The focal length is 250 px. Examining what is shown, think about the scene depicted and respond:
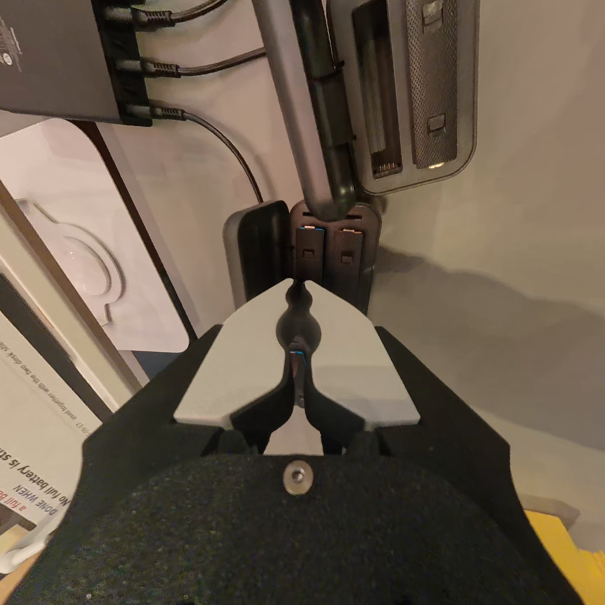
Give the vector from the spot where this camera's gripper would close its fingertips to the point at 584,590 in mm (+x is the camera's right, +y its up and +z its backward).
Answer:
(246, -259, -77)

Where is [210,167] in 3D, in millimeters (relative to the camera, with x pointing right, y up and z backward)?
(-66, 96, -181)

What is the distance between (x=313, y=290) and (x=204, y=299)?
0.545 feet

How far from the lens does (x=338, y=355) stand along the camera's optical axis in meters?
0.082

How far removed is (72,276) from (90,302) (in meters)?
0.033

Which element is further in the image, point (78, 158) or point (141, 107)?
point (78, 158)

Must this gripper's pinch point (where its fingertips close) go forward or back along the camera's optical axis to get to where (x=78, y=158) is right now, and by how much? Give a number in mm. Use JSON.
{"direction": "forward", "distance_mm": 56}

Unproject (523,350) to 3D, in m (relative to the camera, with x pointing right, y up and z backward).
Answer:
(0.164, -0.035, -0.189)

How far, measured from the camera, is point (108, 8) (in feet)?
0.434

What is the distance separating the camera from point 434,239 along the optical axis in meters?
0.167

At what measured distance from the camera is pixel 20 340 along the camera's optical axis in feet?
0.439

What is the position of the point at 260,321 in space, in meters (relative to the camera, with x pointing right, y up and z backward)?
(-0.016, -0.007, -0.097)

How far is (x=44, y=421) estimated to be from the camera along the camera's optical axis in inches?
5.83

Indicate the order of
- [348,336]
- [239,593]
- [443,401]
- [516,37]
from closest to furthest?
1. [239,593]
2. [443,401]
3. [348,336]
4. [516,37]

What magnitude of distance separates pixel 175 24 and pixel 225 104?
4.4 cm

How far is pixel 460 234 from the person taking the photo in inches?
6.33

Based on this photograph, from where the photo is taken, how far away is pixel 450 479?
52 mm

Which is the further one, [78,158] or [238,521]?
[78,158]

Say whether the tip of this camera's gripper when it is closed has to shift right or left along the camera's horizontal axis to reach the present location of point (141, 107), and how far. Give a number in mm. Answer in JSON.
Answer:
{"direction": "left", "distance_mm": 96}

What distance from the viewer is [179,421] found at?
0.063m

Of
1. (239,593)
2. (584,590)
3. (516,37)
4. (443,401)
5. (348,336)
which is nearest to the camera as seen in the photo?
(239,593)

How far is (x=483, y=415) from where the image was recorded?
229mm

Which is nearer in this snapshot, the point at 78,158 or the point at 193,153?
the point at 193,153

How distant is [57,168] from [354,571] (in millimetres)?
310

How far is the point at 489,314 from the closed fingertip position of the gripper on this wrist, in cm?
14.1

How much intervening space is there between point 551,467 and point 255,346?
1.068ft

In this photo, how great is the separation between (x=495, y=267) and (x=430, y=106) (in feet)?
0.385
